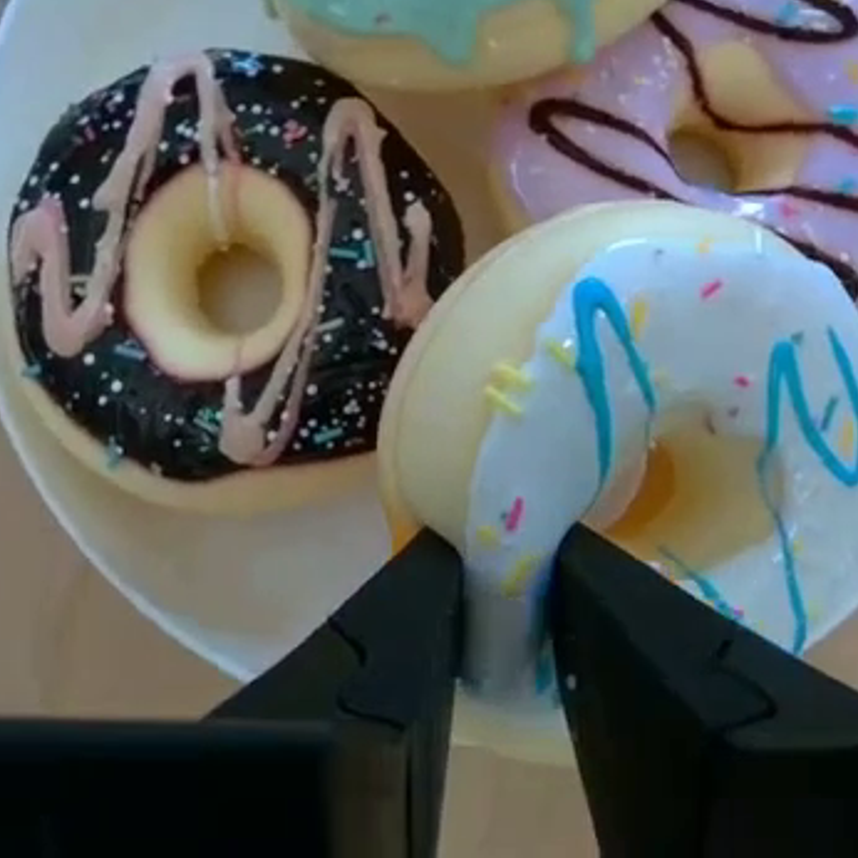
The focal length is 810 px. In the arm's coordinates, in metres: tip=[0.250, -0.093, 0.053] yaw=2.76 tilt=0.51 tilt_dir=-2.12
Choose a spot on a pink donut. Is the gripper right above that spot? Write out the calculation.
Pink donut: at (769, 102)
Going straight down, the gripper lands at: (478, 562)
Gap right in the picture ≈ 0.055 m
Gap up in the picture ≈ 0.079 m
Picture right, in the arm's axes = (cos(yaw), sin(yaw)) = (cos(2.76), sin(2.76)) = (-0.928, 0.372)
Picture up, in the arm's axes = (-sin(yaw), cos(yaw)) = (-0.372, -0.928)
Move = gap right × picture right + gap up × picture up = 0.055 × (-0.928, 0.372) + 0.079 × (-0.372, -0.928) = (-0.080, -0.053) m
Target = tip + move = (0.250, -0.093) + (-0.080, -0.053) = (0.170, -0.146) m
Distance to move = √((-0.080)² + (-0.053)²) = 0.096 m
Lined up (within 0.02 m)? 0.096 ≥ 0.02, so no
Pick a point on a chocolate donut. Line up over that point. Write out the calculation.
Chocolate donut: at (224, 261)
Going straight down, the gripper lands at: (478, 562)
Gap right in the picture ≈ -0.039 m
Gap up in the picture ≈ 0.049 m
Picture right, in the arm's axes = (cos(yaw), sin(yaw)) = (cos(2.76), sin(2.76)) = (-0.928, 0.372)
Picture up, in the arm's axes = (-sin(yaw), cos(yaw)) = (-0.372, -0.928)
Move = gap right × picture right + gap up × picture up = -0.039 × (-0.928, 0.372) + 0.049 × (-0.372, -0.928) = (0.018, -0.060) m
Target = tip + move = (0.250, -0.093) + (0.018, -0.060) = (0.268, -0.153) m
Distance to move = √(0.018² + (-0.060)²) = 0.063 m
Lined up before the move (within 0.02 m)? 0.063 ≥ 0.02, so no
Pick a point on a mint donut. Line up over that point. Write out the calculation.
Mint donut: at (469, 3)
Going straight down, the gripper lands at: (478, 562)
Gap right in the picture ≈ -0.002 m
Gap up in the picture ≈ 0.078 m
Picture right, in the arm's axes = (cos(yaw), sin(yaw)) = (cos(2.76), sin(2.76)) = (-0.928, 0.372)
Picture up, in the arm's axes = (-sin(yaw), cos(yaw)) = (-0.372, -0.928)
Move = gap right × picture right + gap up × picture up = -0.002 × (-0.928, 0.372) + 0.078 × (-0.372, -0.928) = (-0.027, -0.073) m
Target = tip + move = (0.250, -0.093) + (-0.027, -0.073) = (0.223, -0.166) m
Distance to move = √((-0.027)² + (-0.073)²) = 0.078 m
Lined up before the move (within 0.02 m)? 0.078 ≥ 0.02, so no
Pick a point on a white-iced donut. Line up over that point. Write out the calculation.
White-iced donut: at (670, 437)
Going straight down, the gripper lands at: (478, 562)
Gap right in the picture ≈ 0.024 m
Gap up in the picture ≈ 0.016 m
Picture right, in the arm's axes = (cos(yaw), sin(yaw)) = (cos(2.76), sin(2.76)) = (-0.928, 0.372)
Picture up, in the arm's axes = (-sin(yaw), cos(yaw)) = (-0.372, -0.928)
Move = gap right × picture right + gap up × picture up = 0.024 × (-0.928, 0.372) + 0.016 × (-0.372, -0.928) = (-0.028, -0.006) m
Target = tip + move = (0.250, -0.093) + (-0.028, -0.006) = (0.222, -0.099) m
Distance to move = √((-0.028)² + (-0.006)²) = 0.029 m
Lined up before the move (within 0.02 m)? 0.029 ≥ 0.02, so no
